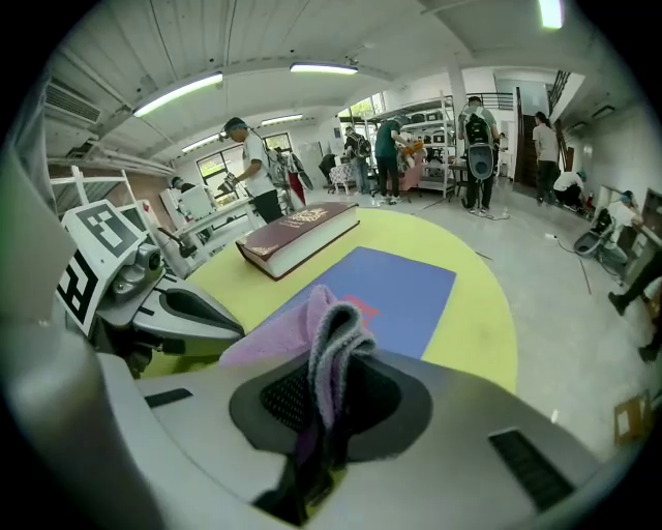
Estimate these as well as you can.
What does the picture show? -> A gripper is at a round yellow table with a thick dark red book, a flat blue sheet and a purple and grey cloth, while several people stand or work in the large room behind.
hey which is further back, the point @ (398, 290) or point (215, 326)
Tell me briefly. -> Farther: the point @ (398, 290)
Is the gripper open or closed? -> It looks closed on the cloth.
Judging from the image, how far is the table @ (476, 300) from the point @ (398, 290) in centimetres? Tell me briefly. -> Roughly 8.8 cm.
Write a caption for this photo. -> A gripper with a purple and grey cloth over a yellow table in a busy workshop.
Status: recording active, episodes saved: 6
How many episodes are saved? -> 6 episodes are saved.
